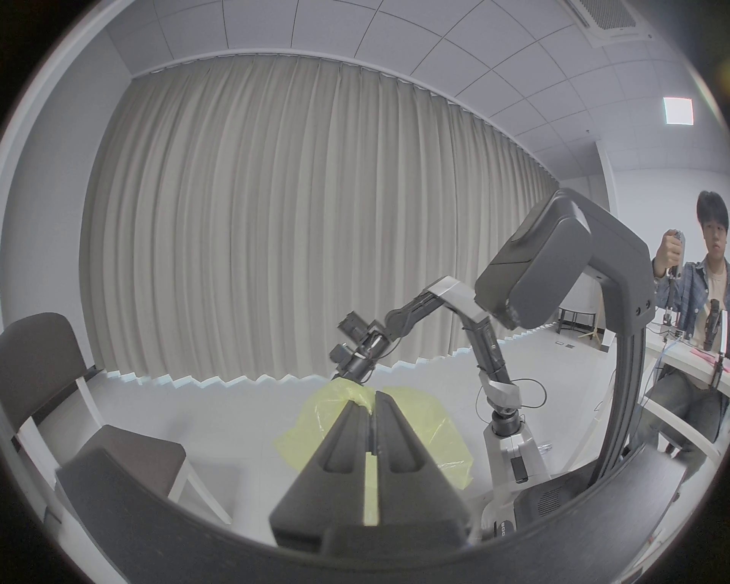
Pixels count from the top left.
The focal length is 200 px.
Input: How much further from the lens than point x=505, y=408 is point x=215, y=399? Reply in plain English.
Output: 2.1 ft behind.
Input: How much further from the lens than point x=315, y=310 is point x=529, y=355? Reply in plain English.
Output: 1.1 ft behind.
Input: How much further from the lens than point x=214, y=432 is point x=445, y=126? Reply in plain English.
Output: 2.6 ft behind.
